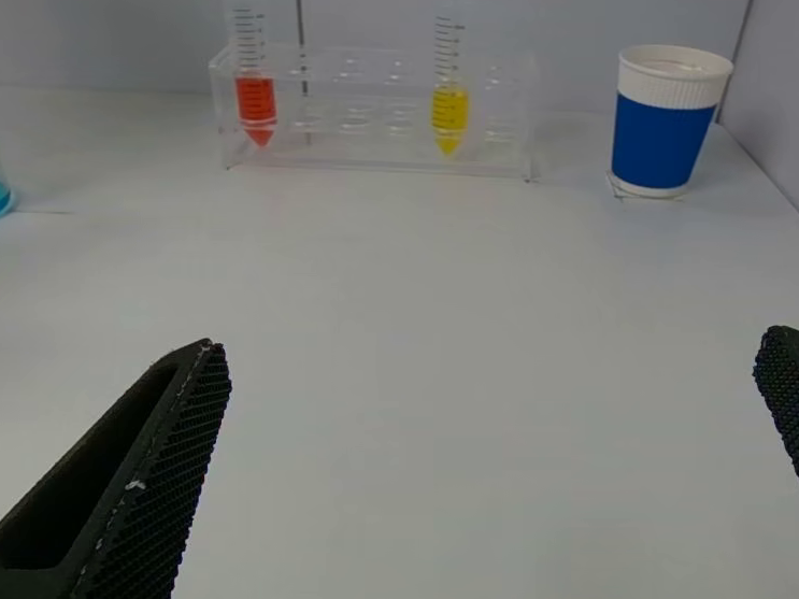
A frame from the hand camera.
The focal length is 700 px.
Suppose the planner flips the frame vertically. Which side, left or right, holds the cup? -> right
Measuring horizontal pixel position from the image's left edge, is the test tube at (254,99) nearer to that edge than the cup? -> yes
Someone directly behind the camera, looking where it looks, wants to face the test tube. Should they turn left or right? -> left
